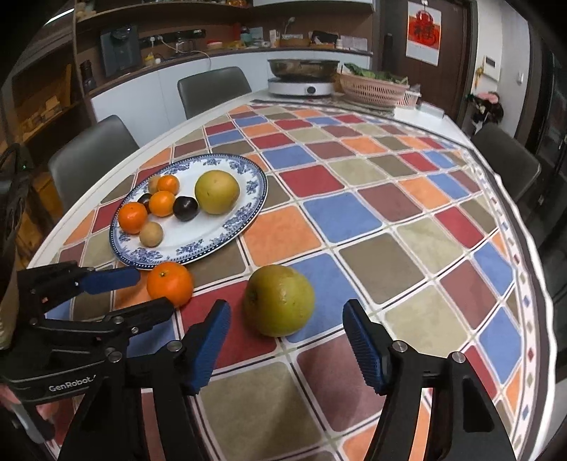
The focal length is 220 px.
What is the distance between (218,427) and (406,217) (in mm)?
275

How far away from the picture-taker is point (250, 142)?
1.213 feet

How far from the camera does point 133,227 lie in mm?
206

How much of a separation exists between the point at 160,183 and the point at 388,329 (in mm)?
309

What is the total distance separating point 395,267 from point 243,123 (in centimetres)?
45.4

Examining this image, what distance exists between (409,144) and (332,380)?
45.9 cm

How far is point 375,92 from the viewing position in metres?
0.48

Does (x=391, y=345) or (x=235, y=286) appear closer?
(x=391, y=345)

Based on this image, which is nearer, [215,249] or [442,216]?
[215,249]

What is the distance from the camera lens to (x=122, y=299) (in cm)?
16.8

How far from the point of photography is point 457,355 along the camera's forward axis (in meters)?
0.06

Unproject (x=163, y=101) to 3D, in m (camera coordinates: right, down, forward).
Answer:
(-0.631, -0.733, 0.809)

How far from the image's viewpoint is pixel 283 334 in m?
0.13

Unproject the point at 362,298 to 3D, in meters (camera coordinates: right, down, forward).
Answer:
(0.062, 0.044, 0.169)

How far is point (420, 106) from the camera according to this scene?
653mm

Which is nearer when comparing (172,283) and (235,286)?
(172,283)

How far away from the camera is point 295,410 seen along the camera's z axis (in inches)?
4.51

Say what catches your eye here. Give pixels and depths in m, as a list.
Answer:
- loose orange (170, 284): 0.148 m
- large green fruit (279, 300): 0.126 m
- large yellow-green fruit (217, 192): 0.204 m
- blue-and-white plate (252, 209): 0.223 m
